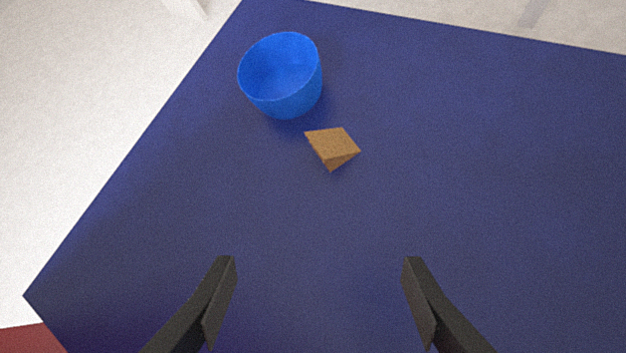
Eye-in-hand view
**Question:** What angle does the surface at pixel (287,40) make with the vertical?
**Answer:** 2°.

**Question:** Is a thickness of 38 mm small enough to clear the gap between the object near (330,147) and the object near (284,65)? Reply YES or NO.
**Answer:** YES.

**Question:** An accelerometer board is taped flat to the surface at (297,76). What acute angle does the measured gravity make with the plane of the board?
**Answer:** 90°.

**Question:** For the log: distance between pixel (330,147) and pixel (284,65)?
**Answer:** 211 mm.

